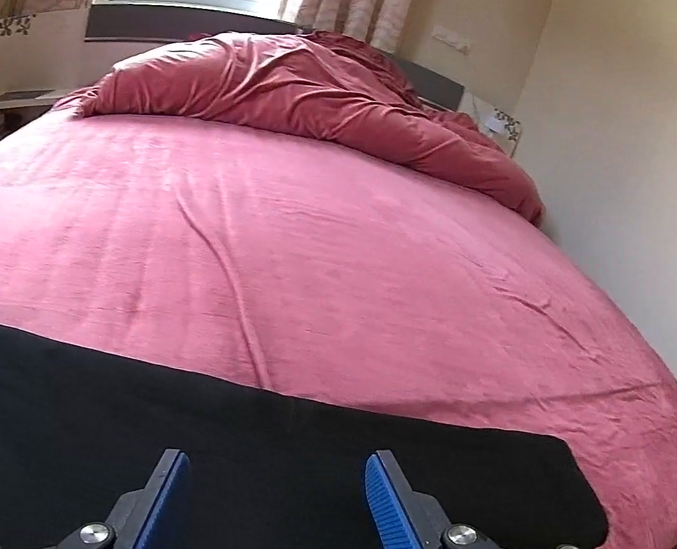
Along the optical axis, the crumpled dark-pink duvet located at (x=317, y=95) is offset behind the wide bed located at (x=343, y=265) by 63.1 centimetres.
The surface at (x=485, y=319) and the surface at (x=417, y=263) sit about 14.2 centimetres from each other.
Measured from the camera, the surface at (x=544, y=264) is 99.3 centimetres away.
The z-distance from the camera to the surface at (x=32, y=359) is 22.9 centimetres.
